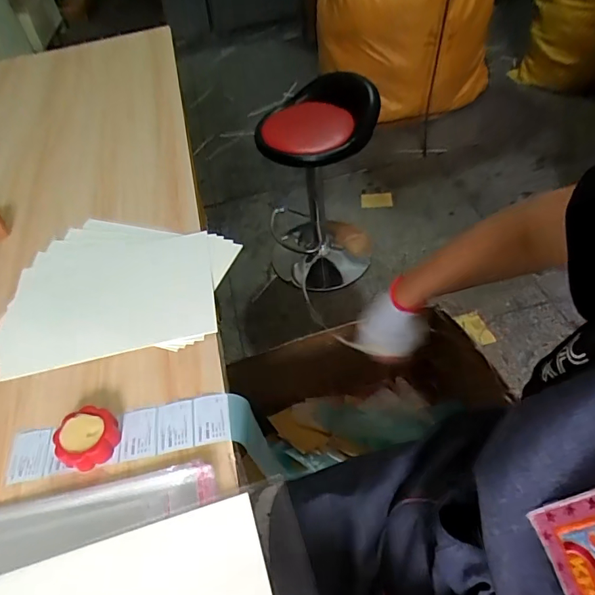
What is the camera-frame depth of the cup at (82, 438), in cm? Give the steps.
Opposite edges: (52, 438), (120, 438)
True size across the view ≈ 7.5 cm
Size in the image = 120 - 52 = 68 px
Focal length ≈ 460 px
Distance = focal length * true size / size in the image = 460 * 7.5 / 68 = 50.7 cm
